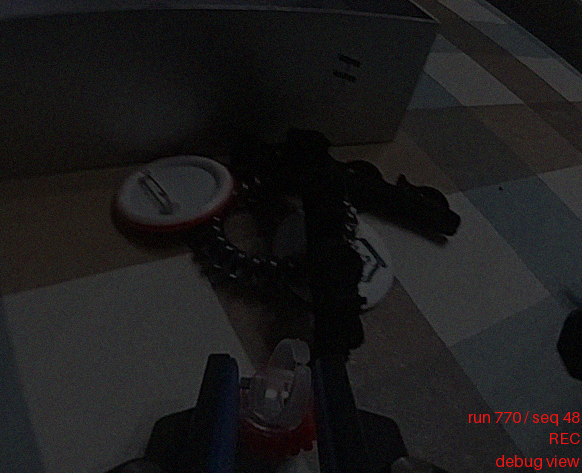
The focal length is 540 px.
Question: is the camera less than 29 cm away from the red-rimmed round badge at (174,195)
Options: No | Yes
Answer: Yes

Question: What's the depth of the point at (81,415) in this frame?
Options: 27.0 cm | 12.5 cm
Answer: 12.5 cm

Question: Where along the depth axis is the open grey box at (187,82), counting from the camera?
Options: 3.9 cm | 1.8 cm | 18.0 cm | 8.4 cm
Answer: 18.0 cm

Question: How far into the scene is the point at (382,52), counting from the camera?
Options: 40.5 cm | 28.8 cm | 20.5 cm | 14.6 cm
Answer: 20.5 cm

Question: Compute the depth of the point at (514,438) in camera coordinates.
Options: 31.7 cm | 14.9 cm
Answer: 14.9 cm

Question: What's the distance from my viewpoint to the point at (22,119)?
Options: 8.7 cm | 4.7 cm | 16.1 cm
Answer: 16.1 cm

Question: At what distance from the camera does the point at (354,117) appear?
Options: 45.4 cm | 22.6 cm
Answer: 22.6 cm

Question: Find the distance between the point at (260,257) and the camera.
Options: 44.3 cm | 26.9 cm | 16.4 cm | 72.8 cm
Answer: 16.4 cm

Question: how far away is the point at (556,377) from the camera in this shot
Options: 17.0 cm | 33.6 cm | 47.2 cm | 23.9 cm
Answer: 17.0 cm

